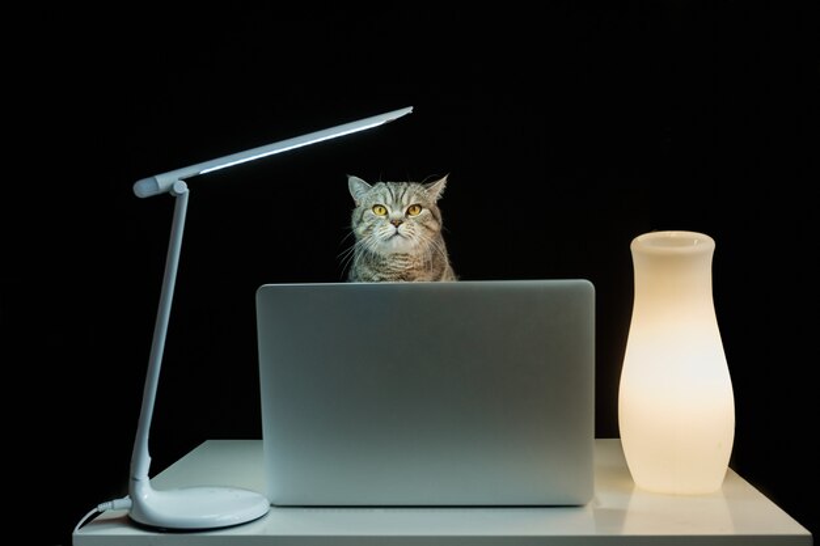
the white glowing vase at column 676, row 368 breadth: 0.1 metres
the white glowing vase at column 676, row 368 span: 0.3 metres
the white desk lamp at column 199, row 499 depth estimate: 1.4 metres
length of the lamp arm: 0.3 metres
